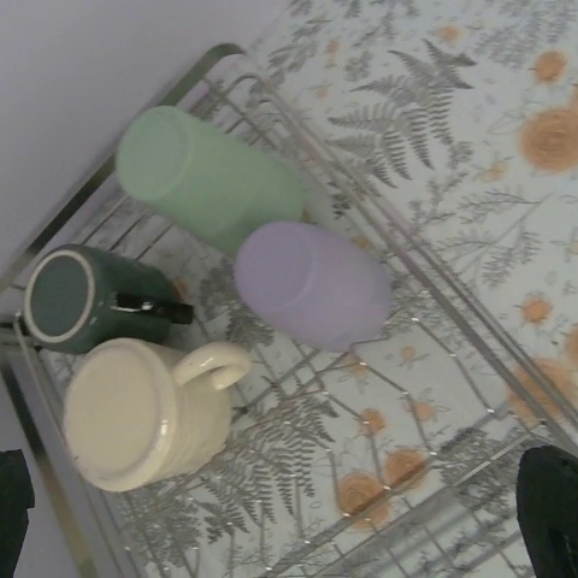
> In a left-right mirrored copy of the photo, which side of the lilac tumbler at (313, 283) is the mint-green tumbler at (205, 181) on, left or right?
right
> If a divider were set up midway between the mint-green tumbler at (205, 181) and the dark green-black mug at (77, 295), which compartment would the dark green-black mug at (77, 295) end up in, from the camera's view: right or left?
left
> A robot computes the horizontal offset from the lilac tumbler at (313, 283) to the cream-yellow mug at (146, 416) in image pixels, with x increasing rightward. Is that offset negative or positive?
negative
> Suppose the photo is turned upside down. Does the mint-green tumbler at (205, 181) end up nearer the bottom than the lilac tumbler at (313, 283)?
yes
